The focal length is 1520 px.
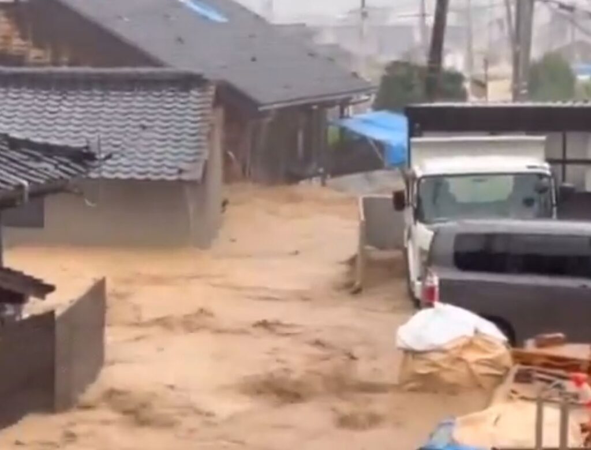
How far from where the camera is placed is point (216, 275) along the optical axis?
26.3 m

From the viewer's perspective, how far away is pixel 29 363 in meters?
15.3

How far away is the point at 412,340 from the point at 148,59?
22147 mm

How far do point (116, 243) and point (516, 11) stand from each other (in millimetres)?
12393

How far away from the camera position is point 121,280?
25594 mm

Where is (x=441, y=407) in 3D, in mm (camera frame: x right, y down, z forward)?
(1530, 1904, 15852)

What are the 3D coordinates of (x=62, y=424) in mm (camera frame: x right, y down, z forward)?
(-2429, 2080, 15812)

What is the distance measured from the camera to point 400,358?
1903 centimetres

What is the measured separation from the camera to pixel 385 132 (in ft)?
137

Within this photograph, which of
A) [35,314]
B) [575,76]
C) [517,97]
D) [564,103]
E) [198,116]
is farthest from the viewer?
[575,76]

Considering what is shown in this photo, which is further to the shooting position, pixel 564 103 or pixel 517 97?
pixel 517 97

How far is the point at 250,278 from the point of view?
2628cm

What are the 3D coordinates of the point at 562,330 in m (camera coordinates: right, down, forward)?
(3.09, 1.22, 17.53)

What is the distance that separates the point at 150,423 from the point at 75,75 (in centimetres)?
1529

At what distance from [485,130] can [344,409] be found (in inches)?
323

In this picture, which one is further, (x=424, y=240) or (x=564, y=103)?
(x=564, y=103)

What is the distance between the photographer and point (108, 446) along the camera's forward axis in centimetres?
1530

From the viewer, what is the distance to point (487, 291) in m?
17.5

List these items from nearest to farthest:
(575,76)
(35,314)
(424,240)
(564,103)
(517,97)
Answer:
1. (35,314)
2. (424,240)
3. (564,103)
4. (517,97)
5. (575,76)

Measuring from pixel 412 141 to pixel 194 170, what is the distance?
19.9 feet

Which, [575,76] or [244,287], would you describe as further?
[575,76]

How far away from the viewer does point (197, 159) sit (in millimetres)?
28094

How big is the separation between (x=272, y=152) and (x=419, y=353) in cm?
2356
